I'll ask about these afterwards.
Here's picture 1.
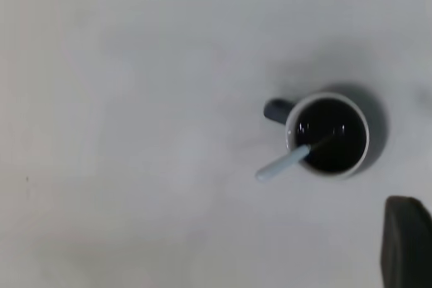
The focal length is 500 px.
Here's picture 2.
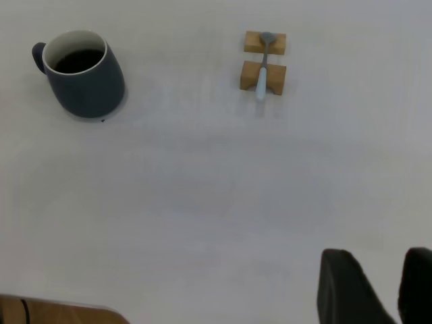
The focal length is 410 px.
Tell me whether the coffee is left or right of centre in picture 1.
right

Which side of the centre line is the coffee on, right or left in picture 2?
left

